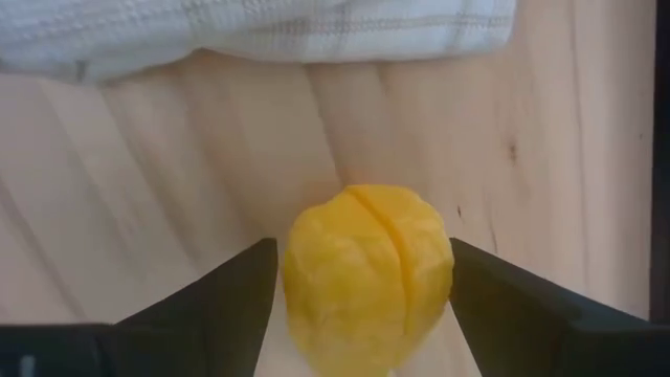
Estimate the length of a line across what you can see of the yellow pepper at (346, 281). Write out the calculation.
Actual size ≈ 4.6 cm
Edges: (284, 281), (451, 281)
Size in pixels = 451 - 284 = 167 px
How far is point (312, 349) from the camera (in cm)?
9.1
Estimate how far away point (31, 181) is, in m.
0.10
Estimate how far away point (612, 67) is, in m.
0.13
